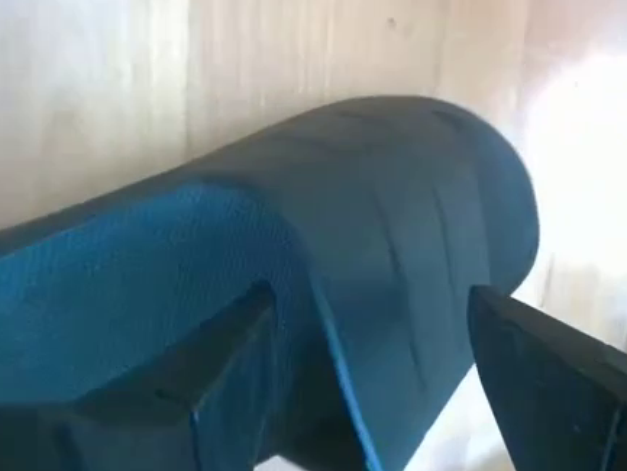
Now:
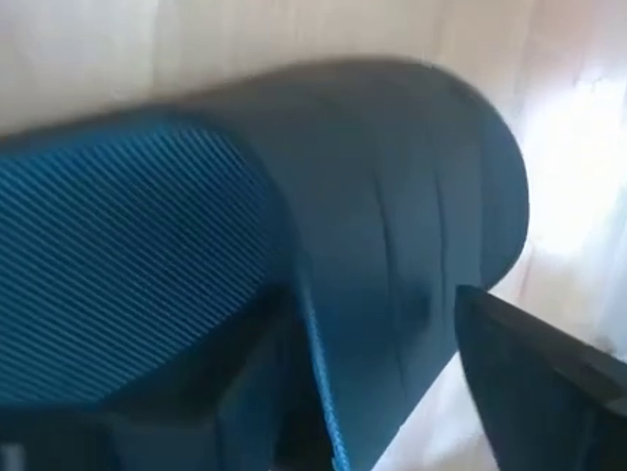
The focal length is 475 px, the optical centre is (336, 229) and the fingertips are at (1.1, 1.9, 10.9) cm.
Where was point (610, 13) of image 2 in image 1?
[605, 19]
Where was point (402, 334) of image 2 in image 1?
[420, 338]
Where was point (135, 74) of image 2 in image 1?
[171, 138]
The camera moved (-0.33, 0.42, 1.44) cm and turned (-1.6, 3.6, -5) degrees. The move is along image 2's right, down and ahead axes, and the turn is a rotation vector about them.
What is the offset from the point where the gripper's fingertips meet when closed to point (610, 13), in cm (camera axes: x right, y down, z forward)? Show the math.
Match in image 1: (605, 19)
Lens distortion: small
Without the rotation = (605, 19) rotated by (1.6, -3.6, 5) degrees = (587, 33)
Parallax in x = 587 - 610 = -23 px
Pixels from centre = 587 - 336 = 251 px
Depth = (focal length * move right - pixels from centre * move ahead) / parallax = (475 * (-0.33) - 251 * 1.44) / (-23) = (-156.75 - 361.44) / (-23) = -518.19 / (-23) = 22.5 cm
Right of the camera: about 13.2 cm
Down from the camera: about -10.3 cm
From the fingertips = (right, down, depth) - fingertips = (13.2, -10.3, 22.5) - (1.1, 1.9, 10.9) = (12.1, -12.2, 11.6) cm
Between the fingers? no
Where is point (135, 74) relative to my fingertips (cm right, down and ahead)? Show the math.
Match in image 1: (171, 138)
Lens distortion: small
Without the rotation = (171, 138) rotated by (1.6, -3.6, 5) degrees = (145, 106)
Parallax in y = 106 - 74 = 32 px
Pixels from centre = 106 - 229 = -123 px
Depth = (focal length * move down - pixels from centre * move ahead) / parallax = (475 * 0.42 - (-123) * 1.44) / 32 = (199.5 - (-177.12)) / 32 = 376.62 / 32 = 11.8 cm
Right of the camera = (x - centre x) * depth / focal length = (135 - 336) * 11.8 / 475 = -5.0 cm
Down from the camera = (y - centre y) * depth / focal length = (74 - 229) * 11.8 / 475 = -3.9 cm
From the fingertips = (right, down, depth) - fingertips = (-5.0, -3.9, 11.8) - (1.1, 1.9, 10.9) = (-6.1, -5.8, 0.9) cm
Between the fingers? no
